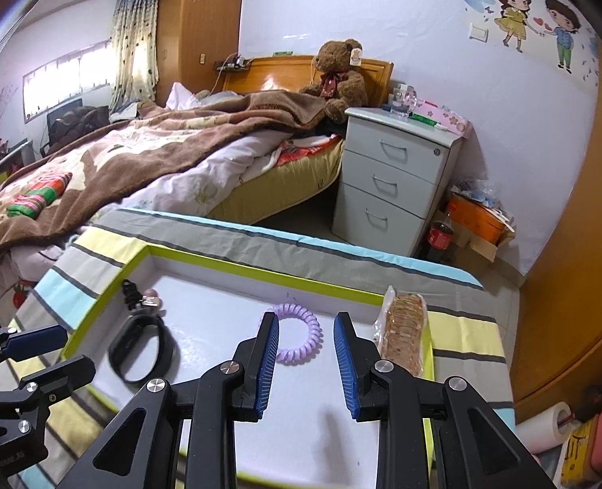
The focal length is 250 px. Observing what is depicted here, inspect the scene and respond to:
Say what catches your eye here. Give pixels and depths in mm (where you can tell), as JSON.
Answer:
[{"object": "packaged bread", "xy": [402, 330], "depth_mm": 149}, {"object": "wooden door", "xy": [566, 270]}, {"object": "black wristband", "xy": [142, 348], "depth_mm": 164}, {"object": "purple coil bracelet", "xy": [302, 334]}]

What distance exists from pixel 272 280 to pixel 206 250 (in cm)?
10.7

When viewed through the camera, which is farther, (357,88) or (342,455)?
(357,88)

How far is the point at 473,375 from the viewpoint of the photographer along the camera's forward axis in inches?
6.33

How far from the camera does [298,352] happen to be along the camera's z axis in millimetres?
176

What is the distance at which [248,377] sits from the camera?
2.83 inches

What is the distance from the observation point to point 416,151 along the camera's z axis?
71.8 centimetres

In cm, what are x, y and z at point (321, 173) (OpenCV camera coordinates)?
(7.5, -27.1, 91.0)

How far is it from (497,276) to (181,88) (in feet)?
8.11

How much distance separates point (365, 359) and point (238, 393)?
0.05m

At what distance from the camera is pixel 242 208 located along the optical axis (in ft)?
2.40

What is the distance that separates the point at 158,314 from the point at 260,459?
138mm

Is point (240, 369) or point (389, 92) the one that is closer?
point (240, 369)

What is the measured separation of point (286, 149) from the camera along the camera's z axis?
84.4 centimetres

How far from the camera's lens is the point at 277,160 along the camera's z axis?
2.616ft

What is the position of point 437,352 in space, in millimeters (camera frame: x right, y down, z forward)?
(124, 97, 184)

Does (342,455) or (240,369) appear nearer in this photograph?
(240,369)

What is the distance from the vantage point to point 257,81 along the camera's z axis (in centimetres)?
154.5
